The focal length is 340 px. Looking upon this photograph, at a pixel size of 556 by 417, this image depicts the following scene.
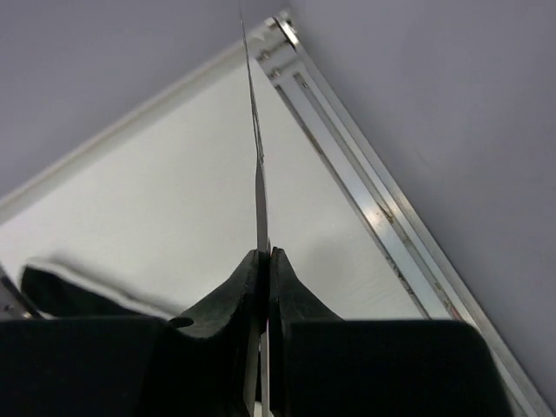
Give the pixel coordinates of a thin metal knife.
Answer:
(258,174)

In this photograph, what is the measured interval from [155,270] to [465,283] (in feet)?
1.138

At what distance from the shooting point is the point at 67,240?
0.424 metres

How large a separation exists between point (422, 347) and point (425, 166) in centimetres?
32.5

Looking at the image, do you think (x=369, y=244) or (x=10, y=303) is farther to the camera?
(x=10, y=303)

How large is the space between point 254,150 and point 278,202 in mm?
69

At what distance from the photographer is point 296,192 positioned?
15.43 inches

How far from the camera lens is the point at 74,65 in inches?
13.26

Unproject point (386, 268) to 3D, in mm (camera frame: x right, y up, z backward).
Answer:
(115, -63, -371)

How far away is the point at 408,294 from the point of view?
36.6 centimetres

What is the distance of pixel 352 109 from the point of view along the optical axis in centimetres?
39.5

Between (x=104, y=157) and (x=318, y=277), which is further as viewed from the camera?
(x=104, y=157)

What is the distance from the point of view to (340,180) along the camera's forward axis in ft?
1.284

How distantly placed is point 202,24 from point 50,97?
0.179m

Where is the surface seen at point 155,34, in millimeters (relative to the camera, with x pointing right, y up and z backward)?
(-130, 184, -355)

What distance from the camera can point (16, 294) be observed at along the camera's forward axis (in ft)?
1.345

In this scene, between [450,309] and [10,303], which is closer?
[450,309]

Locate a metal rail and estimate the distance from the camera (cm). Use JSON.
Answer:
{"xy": [382, 216], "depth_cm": 38.5}

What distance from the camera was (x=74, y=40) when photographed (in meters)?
0.314
